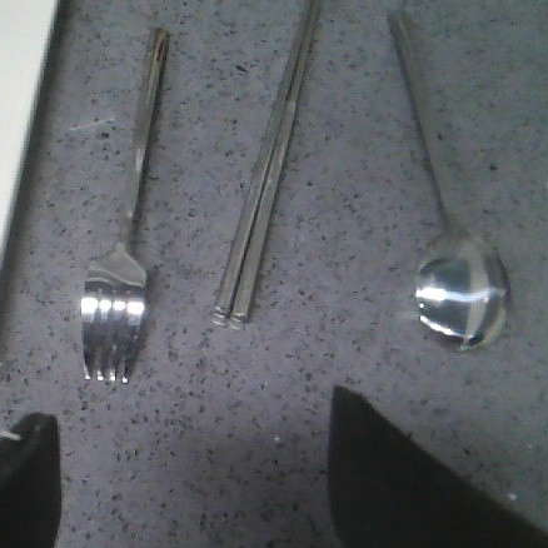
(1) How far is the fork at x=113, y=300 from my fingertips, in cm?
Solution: Around 13.3 cm
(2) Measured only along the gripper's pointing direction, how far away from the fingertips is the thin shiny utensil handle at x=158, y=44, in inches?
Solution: Around 9.3 in
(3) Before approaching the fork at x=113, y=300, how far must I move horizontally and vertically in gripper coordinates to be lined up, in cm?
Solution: 3.3 cm left; 2.0 cm down
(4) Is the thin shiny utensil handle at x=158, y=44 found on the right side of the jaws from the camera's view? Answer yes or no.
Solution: No
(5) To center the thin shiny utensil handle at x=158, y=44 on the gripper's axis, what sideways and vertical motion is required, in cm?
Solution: 1.9 cm left; 7.5 cm up
